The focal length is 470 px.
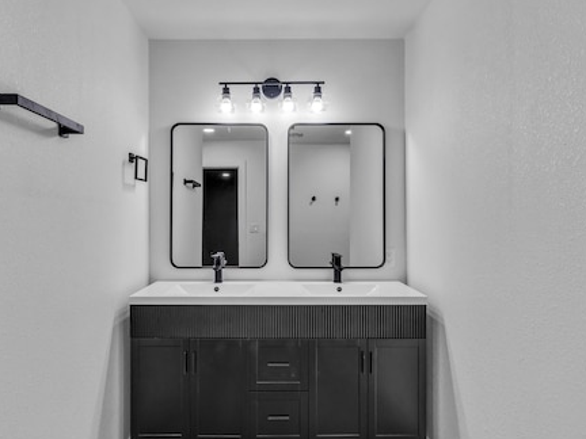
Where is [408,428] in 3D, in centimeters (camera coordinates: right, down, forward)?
(63, 115, 258)

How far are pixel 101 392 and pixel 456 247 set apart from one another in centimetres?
181

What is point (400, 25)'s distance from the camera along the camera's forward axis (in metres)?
2.89

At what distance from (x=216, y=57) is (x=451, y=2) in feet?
4.90

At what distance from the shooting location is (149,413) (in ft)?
8.27

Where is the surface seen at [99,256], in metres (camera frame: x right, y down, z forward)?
(-0.90, 0.17, 2.14)

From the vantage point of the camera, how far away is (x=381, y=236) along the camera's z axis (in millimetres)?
3127

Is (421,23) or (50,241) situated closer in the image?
(50,241)

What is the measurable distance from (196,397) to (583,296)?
1970mm

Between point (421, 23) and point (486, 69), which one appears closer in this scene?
point (486, 69)

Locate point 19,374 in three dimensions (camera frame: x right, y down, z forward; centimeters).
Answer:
(-86, 49, 143)

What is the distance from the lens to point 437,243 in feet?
8.24

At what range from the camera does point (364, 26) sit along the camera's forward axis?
2892mm

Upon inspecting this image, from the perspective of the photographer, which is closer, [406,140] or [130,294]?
[130,294]

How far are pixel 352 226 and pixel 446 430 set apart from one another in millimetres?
1316

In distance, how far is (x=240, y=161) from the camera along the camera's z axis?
3114mm

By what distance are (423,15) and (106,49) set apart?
1.73m

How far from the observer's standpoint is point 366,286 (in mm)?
2987

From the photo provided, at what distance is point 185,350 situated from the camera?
8.30 ft

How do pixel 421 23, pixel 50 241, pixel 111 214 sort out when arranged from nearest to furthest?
pixel 50 241, pixel 111 214, pixel 421 23

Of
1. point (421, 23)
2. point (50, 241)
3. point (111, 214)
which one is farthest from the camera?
point (421, 23)

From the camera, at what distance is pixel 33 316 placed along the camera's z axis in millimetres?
1524

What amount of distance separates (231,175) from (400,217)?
1157 millimetres
